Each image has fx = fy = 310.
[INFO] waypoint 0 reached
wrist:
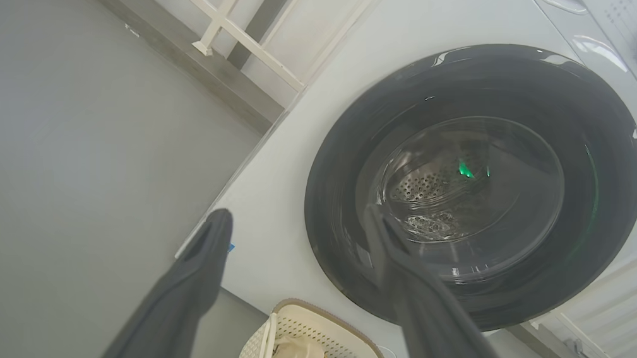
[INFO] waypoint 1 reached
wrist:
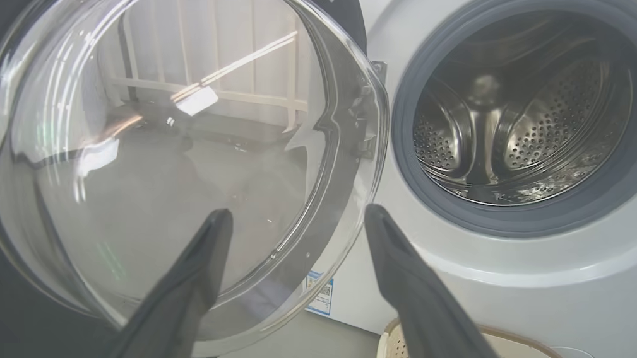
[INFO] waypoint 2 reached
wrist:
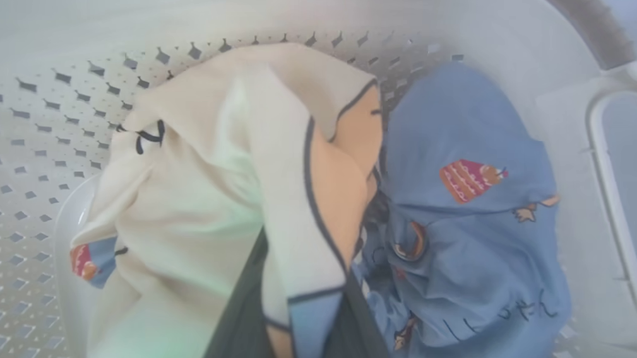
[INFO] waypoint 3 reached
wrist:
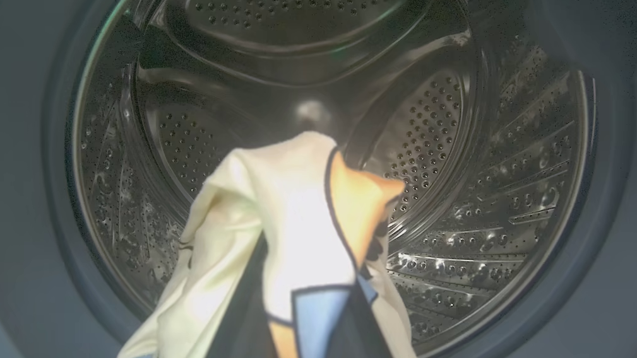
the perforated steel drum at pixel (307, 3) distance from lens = 39.5 cm
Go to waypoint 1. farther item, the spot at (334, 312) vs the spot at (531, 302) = The spot at (334, 312)
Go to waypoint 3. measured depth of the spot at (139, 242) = 34.8 cm
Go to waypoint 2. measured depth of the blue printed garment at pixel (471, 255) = 13.9 cm
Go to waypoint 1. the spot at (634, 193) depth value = 40.1 cm
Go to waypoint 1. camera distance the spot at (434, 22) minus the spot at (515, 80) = -29.0 cm
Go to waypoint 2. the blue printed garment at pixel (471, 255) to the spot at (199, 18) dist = 15.0 cm
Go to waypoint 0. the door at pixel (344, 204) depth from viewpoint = 49.4 cm
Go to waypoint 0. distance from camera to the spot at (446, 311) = 6.7 cm
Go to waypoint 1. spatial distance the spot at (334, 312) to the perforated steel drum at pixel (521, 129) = 58.5 cm
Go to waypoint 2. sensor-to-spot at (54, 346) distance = 14.7 cm
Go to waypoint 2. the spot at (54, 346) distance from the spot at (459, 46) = 25.2 cm
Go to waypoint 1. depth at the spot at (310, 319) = 66.3 cm
